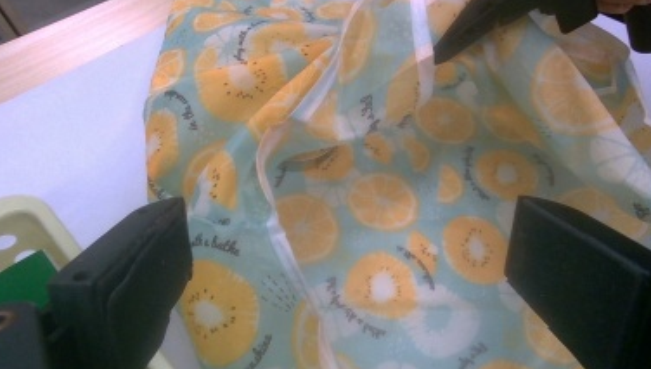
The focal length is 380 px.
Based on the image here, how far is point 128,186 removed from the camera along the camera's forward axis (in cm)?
25.5

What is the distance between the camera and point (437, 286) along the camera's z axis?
236 mm

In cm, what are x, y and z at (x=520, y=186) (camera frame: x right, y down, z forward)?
(14.4, 0.1, 28.2)

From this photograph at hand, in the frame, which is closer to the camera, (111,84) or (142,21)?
(111,84)

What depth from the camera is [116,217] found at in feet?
0.795

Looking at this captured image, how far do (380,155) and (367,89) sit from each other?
75 mm

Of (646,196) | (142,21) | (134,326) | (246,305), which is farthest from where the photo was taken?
(142,21)

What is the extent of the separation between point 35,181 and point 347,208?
0.216 m

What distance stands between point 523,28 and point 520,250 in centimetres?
18.8

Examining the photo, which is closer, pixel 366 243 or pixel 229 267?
pixel 229 267

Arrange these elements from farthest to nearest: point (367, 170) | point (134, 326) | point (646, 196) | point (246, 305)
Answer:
point (367, 170) > point (646, 196) > point (246, 305) > point (134, 326)

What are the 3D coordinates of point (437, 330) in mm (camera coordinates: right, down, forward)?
(65, 86, 221)

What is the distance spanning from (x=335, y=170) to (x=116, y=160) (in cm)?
15.7

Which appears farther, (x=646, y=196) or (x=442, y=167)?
(x=442, y=167)

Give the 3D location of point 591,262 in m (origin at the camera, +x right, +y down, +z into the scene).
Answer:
(0.050, 0.015, 0.072)

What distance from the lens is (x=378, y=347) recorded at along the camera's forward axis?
0.213 meters

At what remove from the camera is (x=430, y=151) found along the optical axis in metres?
0.289

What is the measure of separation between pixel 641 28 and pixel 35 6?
5.831 feet

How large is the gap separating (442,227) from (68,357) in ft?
0.767

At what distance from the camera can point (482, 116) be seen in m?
0.301

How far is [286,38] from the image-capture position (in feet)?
0.845

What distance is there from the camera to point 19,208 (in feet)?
0.502

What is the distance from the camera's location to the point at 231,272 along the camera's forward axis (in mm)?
162
